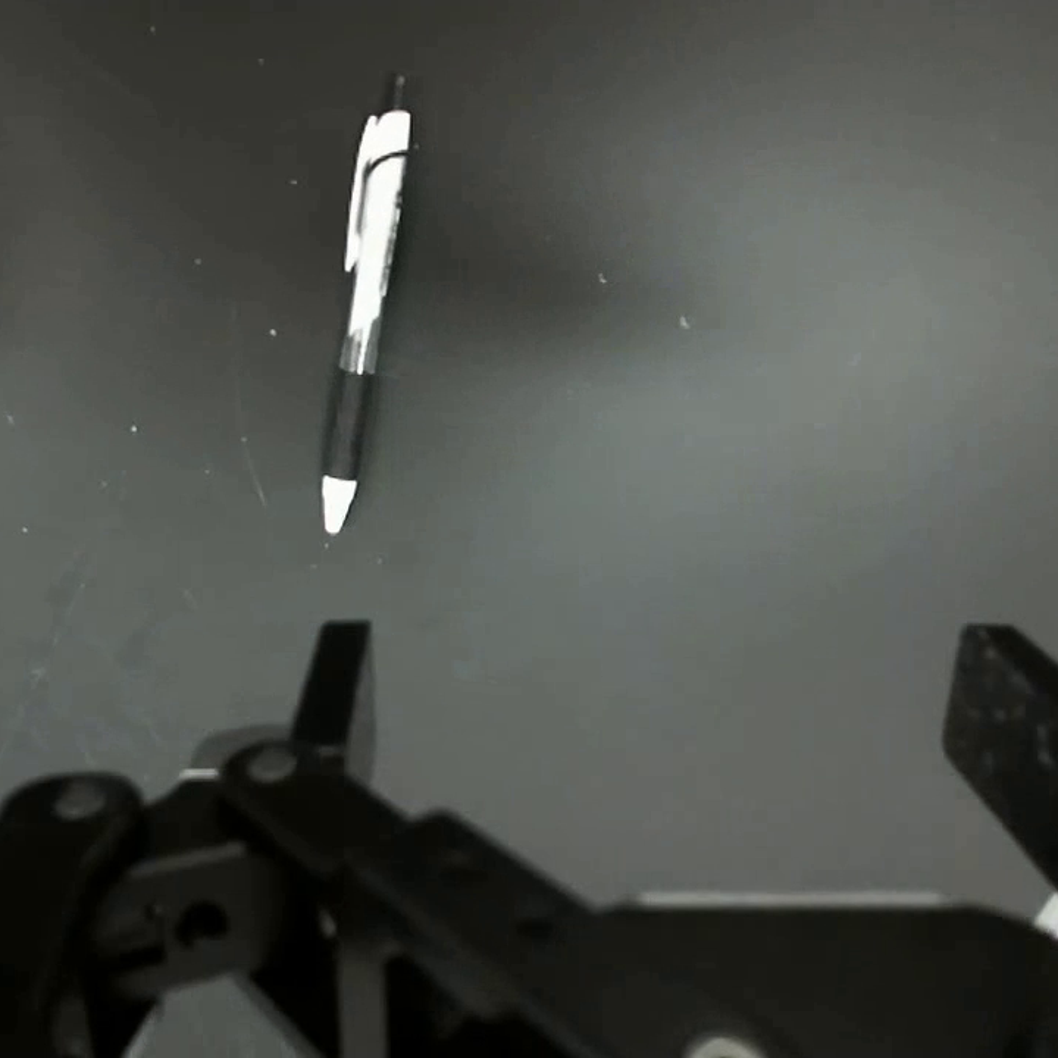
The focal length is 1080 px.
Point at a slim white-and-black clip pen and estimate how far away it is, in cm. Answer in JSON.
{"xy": [368, 309], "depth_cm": 33.3}
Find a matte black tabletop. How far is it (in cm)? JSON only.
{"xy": [770, 485], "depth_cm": 35.7}
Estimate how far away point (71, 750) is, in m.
0.389
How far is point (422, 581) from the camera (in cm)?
36.8
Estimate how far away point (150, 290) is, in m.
0.338
